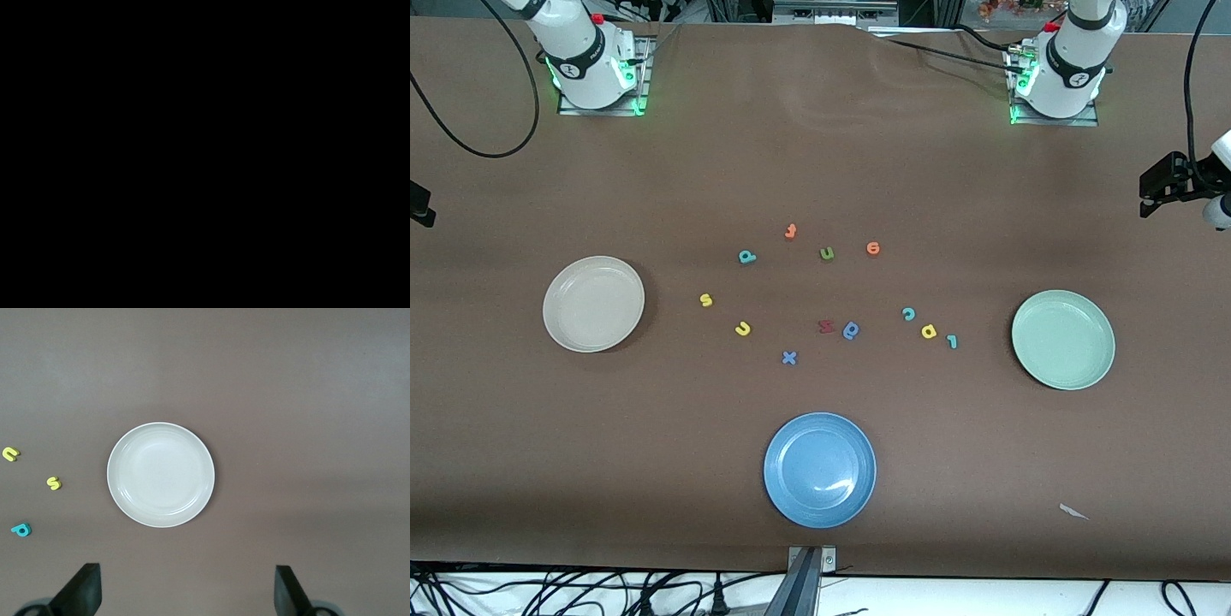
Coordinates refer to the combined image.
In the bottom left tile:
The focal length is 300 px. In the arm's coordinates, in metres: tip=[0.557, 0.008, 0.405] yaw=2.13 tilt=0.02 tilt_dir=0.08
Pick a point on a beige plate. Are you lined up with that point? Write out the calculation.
Beige plate: at (161, 474)
Spot straight below the gripper: (204, 467)
Error right in the picture ≈ -0.081 m
Error up in the picture ≈ -0.014 m
Picture right, in the arm's axes = (cos(yaw), sin(yaw)) = (cos(2.13), sin(2.13)) = (-0.531, 0.848)
Picture up, in the arm's axes = (-sin(yaw), cos(yaw)) = (-0.848, -0.531)
Move = error right × picture right + error up × picture up = -0.081 × (-0.531, 0.848) + (-0.014) × (-0.848, -0.531) = (0.055, -0.061) m
Target = tip + move = (0.557, 0.008) + (0.055, -0.061) = (0.612, -0.053) m
Length of the move = √(0.055² + (-0.061)²) = 0.082 m
Lined up (within 0.02 m)? 0.082 ≥ 0.02, so no
